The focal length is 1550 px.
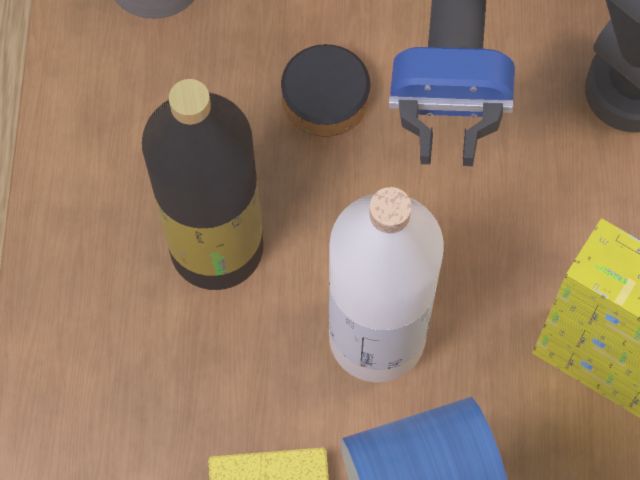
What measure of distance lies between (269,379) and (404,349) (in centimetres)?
14.6

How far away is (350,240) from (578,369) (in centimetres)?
31.1

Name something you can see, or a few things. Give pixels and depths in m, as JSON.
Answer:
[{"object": "bottle", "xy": [205, 186], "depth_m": 1.208}]

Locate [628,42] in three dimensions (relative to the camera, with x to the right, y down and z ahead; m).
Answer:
(0.259, -0.166, 1.300)

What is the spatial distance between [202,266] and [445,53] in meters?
0.333

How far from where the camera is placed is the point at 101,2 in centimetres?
153.8

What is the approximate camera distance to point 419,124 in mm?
1153

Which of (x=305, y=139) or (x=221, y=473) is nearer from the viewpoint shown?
(x=221, y=473)

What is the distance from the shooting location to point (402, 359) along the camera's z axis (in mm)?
1344

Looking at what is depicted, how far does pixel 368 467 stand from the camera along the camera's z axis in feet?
3.570

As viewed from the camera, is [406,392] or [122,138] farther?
[122,138]

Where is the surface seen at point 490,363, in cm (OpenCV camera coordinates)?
(15.4, 11.2, 140.2)

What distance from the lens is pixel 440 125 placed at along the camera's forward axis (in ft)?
4.881

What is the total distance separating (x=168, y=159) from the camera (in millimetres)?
1198

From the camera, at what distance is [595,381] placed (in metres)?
1.370

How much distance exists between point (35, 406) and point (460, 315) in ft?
1.290

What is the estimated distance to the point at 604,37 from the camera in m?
1.399
